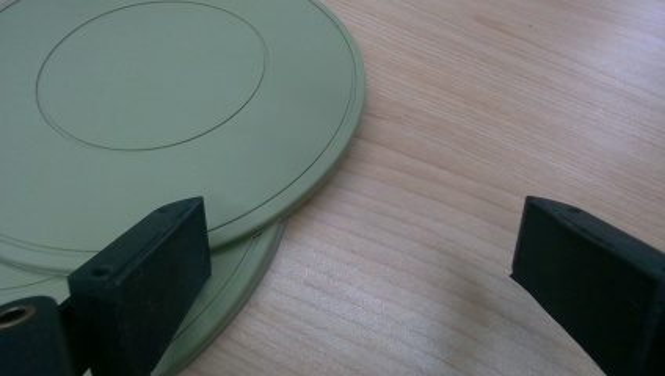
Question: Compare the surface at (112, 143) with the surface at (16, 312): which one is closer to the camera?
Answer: The surface at (16, 312).

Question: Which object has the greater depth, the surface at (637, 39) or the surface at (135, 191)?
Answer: The surface at (637, 39).

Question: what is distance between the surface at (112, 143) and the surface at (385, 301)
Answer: 9.8 cm.

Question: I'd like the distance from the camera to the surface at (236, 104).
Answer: 11.7 cm.

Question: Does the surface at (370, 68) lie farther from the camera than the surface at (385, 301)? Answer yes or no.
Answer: Yes.

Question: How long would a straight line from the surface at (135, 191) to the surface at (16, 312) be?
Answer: 4.9 cm.

